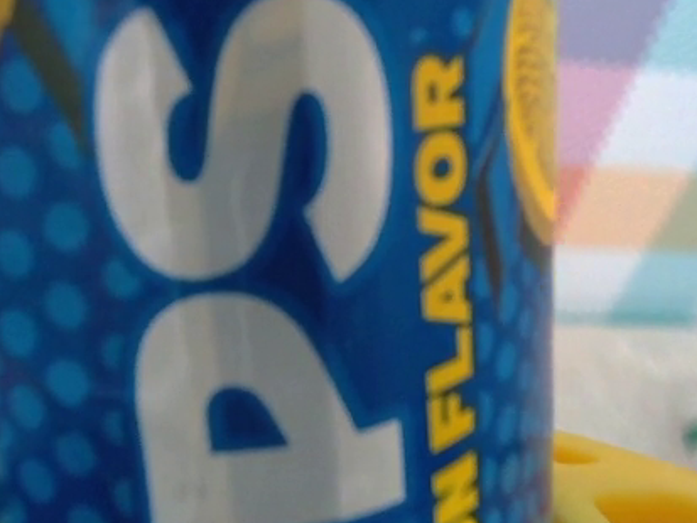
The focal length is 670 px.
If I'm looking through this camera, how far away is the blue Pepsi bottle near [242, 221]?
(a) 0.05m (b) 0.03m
a
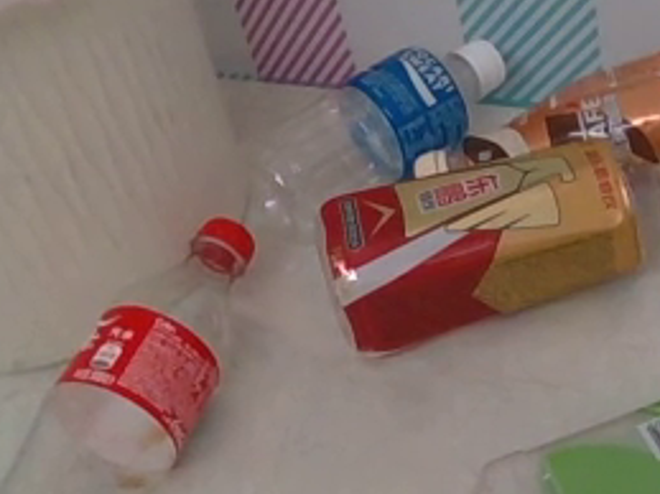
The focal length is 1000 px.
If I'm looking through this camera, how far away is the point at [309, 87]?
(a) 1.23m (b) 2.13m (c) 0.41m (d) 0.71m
d
